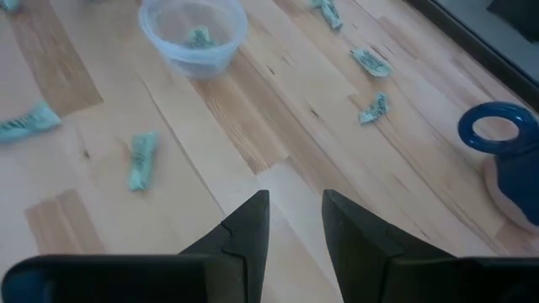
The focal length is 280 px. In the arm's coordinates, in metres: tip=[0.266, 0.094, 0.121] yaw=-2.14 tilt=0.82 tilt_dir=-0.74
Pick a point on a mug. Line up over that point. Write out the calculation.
Mug: at (511, 167)
Spot straight below the gripper: (253, 246)
Offset right in the picture ≈ 0.264 m
Offset up in the picture ≈ 0.079 m
Picture right, in the arm's axes = (cos(yaw), sin(yaw)) = (cos(-2.14), sin(-2.14)) = (-0.539, -0.842)
Picture up, in the arm's axes = (-sin(yaw), cos(yaw)) = (0.842, -0.539)
Move = offset right * picture right + offset up * picture up = 0.264 * (-0.539, -0.842) + 0.079 * (0.842, -0.539) = (-0.076, -0.265) m
New position = tip + move = (0.266, 0.094) + (-0.076, -0.265) = (0.190, -0.171) m
Length of the move = sqrt((-0.076)^2 + (-0.265)^2) = 0.276 m
Lined up to begin with (within 0.02 m)? 0.276 >= 0.02, so no
